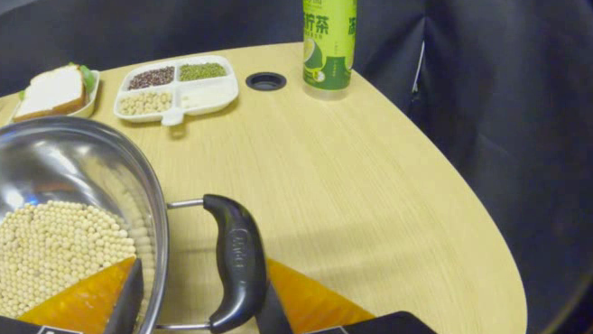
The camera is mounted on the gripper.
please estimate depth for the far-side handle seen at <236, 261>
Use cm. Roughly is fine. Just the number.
12
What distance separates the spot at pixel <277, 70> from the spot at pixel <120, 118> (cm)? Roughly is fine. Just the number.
25
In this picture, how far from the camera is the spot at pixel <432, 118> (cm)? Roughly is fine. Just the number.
77
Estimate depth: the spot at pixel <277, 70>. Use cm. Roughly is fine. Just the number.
43
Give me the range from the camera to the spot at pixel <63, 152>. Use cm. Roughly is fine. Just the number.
18
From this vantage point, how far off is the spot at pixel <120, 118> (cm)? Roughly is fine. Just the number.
30
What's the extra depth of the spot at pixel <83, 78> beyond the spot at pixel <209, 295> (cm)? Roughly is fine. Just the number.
17
